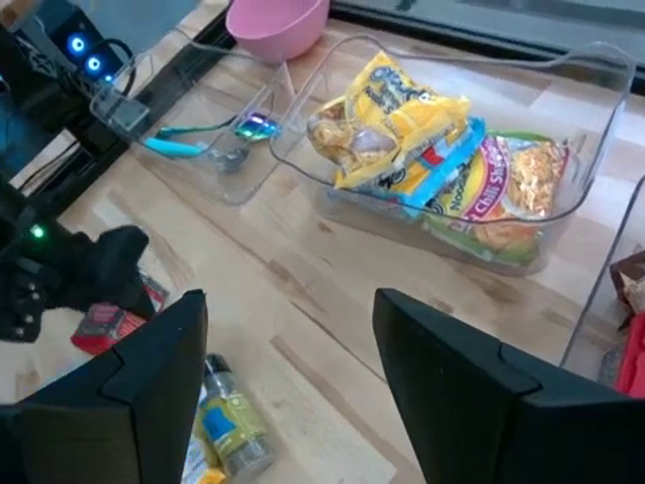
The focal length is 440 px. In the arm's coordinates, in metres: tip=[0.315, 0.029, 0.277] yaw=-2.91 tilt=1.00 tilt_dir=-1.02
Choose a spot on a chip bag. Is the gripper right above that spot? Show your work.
Chip bag: at (375, 127)
Spot straight below the gripper: (440, 451)
Gap right in the image ≈ 0.012 m, ignoring height (the point only appears left of the landing spot because of the viewpoint)
Gap up in the image ≈ 0.233 m
Image right, in the arm's axes = (cos(yaw), sin(yaw)) = (cos(-2.91), sin(-2.91)) = (-0.973, -0.230)
Image up, in the arm's axes = (-sin(yaw), cos(yaw)) = (0.230, -0.973)
Move = gap right · image right + gap up · image up = 0.012 · (-0.973, -0.230) + 0.233 · (0.230, -0.973) = (0.042, -0.229) m
New position = tip + move = (0.315, 0.029) + (0.042, -0.229) = (0.357, -0.200) m
Length of the move = √(0.042² + (-0.229)²) = 0.233 m
Lined up (within 0.02 m)? 0.233 ≥ 0.02, so no
